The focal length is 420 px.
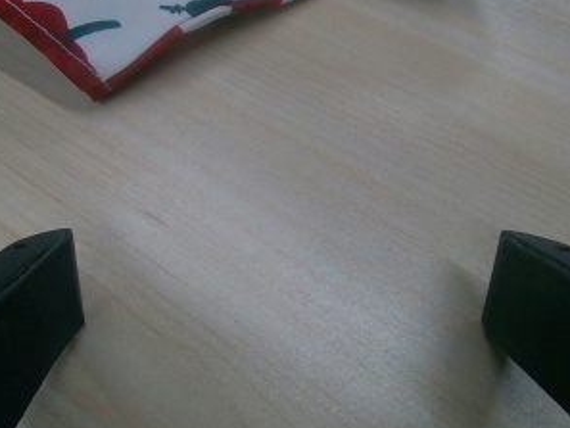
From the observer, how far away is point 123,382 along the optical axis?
3.43 inches

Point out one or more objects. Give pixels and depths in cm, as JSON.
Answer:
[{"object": "cloth", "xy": [95, 43], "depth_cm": 10.9}]

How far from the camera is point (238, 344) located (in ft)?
0.305

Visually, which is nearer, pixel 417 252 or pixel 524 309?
pixel 524 309

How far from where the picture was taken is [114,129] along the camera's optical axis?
0.112 meters

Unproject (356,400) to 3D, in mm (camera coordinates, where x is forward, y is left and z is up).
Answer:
(91, -15, -40)

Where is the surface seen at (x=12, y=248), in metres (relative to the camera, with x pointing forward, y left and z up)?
(0.066, 0.046, -0.006)

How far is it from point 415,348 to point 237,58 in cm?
9.4

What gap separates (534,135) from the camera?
0.124 m

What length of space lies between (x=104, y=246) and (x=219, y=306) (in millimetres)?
32

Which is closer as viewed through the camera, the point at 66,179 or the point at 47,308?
the point at 47,308

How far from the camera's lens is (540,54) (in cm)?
13.7

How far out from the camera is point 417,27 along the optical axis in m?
0.137

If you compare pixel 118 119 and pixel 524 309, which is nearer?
pixel 524 309

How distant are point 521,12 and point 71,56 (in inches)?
5.52

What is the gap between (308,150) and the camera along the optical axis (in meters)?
0.115

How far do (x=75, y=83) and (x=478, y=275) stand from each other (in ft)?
0.376

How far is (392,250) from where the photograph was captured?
4.16 inches
